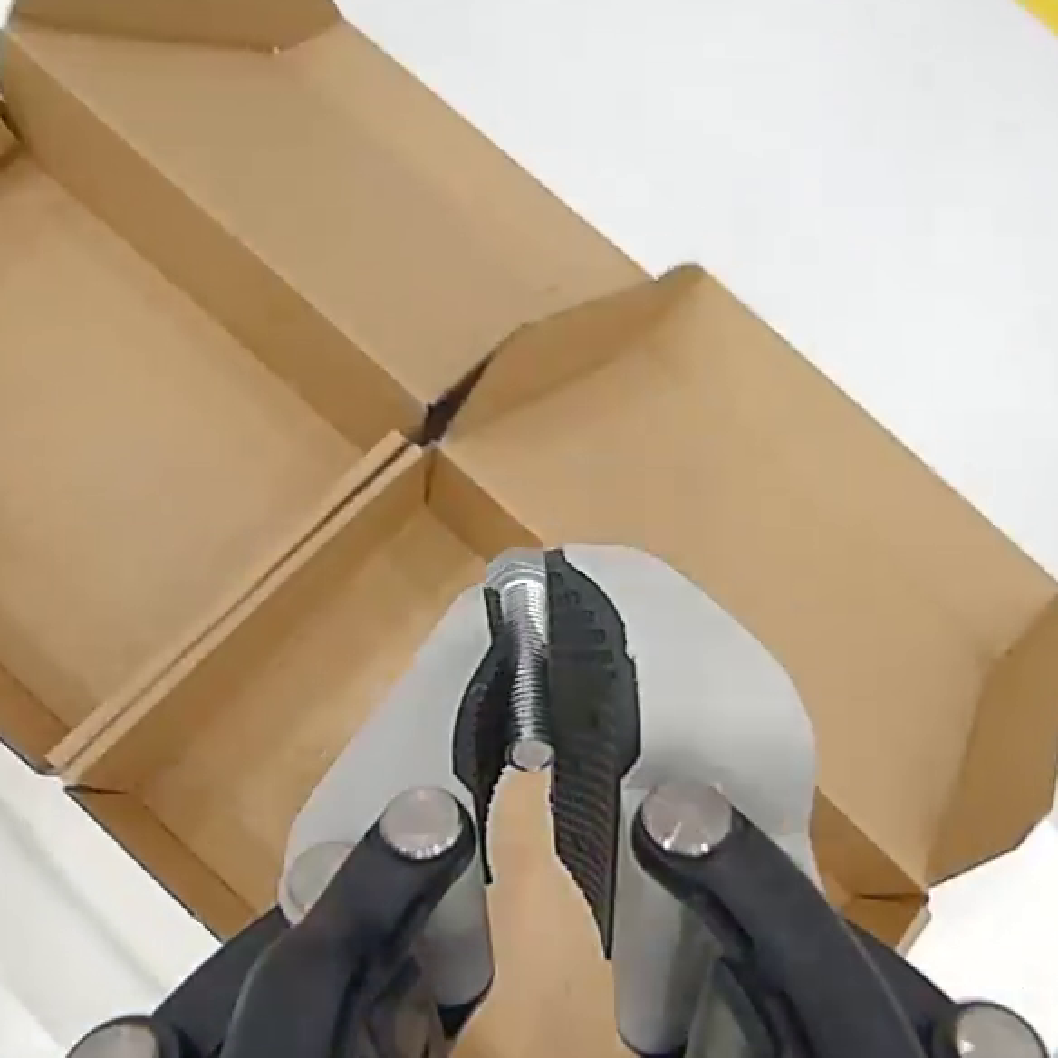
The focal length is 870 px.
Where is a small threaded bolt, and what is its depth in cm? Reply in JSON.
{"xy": [520, 578], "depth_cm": 12.6}
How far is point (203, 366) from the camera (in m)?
0.47
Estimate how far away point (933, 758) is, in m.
0.45
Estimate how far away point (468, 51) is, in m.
1.38
